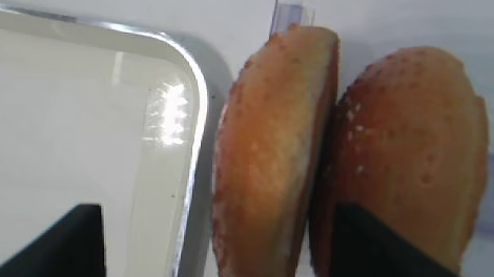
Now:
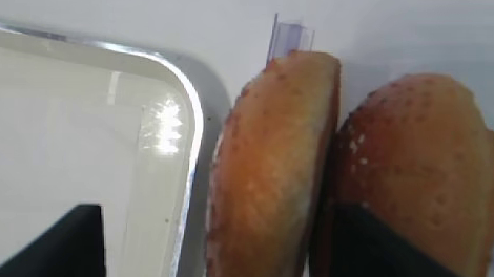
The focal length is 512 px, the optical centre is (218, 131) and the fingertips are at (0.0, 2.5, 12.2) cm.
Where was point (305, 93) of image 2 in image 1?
[304, 62]
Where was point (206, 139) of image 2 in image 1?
[210, 117]
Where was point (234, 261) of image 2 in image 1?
[238, 218]
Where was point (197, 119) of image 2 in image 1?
[201, 97]
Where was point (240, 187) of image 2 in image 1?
[243, 148]
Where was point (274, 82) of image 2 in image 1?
[276, 53]
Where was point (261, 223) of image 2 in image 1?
[263, 181]
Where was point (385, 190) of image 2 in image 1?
[379, 153]
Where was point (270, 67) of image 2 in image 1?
[272, 41]
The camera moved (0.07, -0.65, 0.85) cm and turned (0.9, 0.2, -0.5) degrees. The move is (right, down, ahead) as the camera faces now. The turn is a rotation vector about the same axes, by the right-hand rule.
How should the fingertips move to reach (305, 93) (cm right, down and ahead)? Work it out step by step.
Match in image 1: (304, 62)
Lens distortion: small
Without the rotation = (304, 62) rotated by (-0.9, -0.2, 0.5) degrees = (303, 71)
Parallax in y = 71 - 93 = -22 px
Pixels from centre = 71 - 131 = -60 px
Depth = (focal length · move down - pixels from centre · move ahead) / parallax = (512 · (-0.65) - (-60) · 0.85) / (-22) = (-332.8 - (-51)) / (-22) = -281.8 / (-22) = 12.8 cm
Right of the camera = (x - centre x) · depth / focal length = (305 - 218) · 12.8 / 512 = 2.2 cm
Down from the camera = (y - centre y) · depth / focal length = (93 - 131) · 12.8 / 512 = -1.0 cm
From the fingertips = (right, down, depth) - fingertips = (2.2, -1.0, 12.8) - (0.0, 2.5, 12.2) = (2.2, -3.5, 0.6) cm
Would the fingertips close on that exact spot? no
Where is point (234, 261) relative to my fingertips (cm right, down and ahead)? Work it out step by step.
Match in image 1: (238, 218)
Lens distortion: small
Without the rotation = (238, 218) rotated by (-0.9, -0.2, 0.5) degrees = (235, 226)
Parallax in y = 226 - 261 = -35 px
Pixels from centre = 226 - 131 = 95 px
Depth = (focal length · move down - pixels from centre · move ahead) / parallax = (512 · (-0.65) - 95 · 0.85) / (-35) = (-332.8 - 80.75) / (-35) = -413.55 / (-35) = 11.8 cm
Right of the camera = (x - centre x) · depth / focal length = (234 - 218) · 11.8 / 512 = 0.4 cm
Down from the camera = (y - centre y) · depth / focal length = (261 - 131) · 11.8 / 512 = 3.0 cm
From the fingertips = (right, down, depth) - fingertips = (0.4, 3.0, 11.8) - (0.0, 2.5, 12.2) = (0.4, 0.5, -0.4) cm
Would the fingertips close on that exact spot? yes
